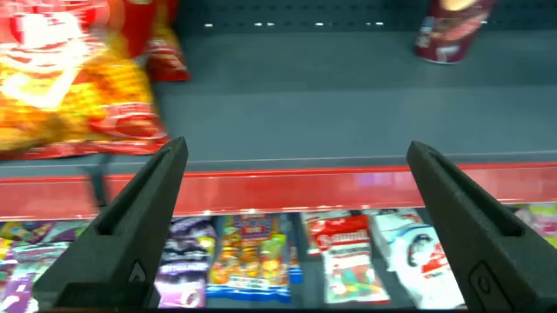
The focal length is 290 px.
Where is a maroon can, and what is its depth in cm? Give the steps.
Position in the image: (455, 18)
Opposite edges: (427, 15), (474, 35)
Apparent size = sqrt((474 - 427)^2 + (35 - 15)^2) = 51 px
Actual size: about 5.5 cm
Distance = focal length * actual size / apparent size = 290 * 5.5 / 51 = 31.3 cm
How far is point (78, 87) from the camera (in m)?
0.199
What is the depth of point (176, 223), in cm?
55.5
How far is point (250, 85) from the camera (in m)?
0.298
